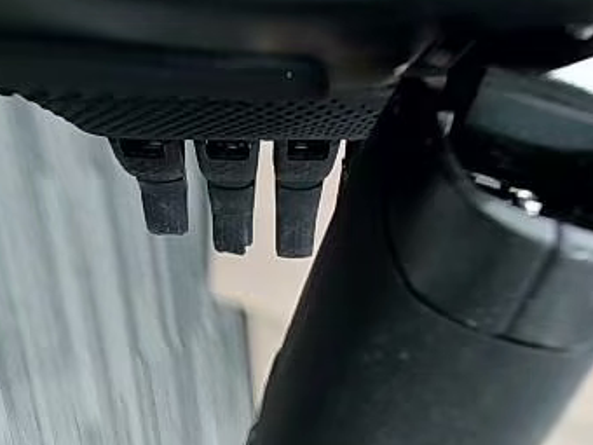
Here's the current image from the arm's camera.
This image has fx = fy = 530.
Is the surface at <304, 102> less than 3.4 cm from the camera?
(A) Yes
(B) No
B
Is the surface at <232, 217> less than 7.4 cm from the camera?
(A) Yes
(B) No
B
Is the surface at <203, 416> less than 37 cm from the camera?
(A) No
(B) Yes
A
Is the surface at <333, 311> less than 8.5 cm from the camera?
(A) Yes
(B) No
A
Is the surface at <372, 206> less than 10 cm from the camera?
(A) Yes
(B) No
A
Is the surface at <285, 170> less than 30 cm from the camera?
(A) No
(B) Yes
B
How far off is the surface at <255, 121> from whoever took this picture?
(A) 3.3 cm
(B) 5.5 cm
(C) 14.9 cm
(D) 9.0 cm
D
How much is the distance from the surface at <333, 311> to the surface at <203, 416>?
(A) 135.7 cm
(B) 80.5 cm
B
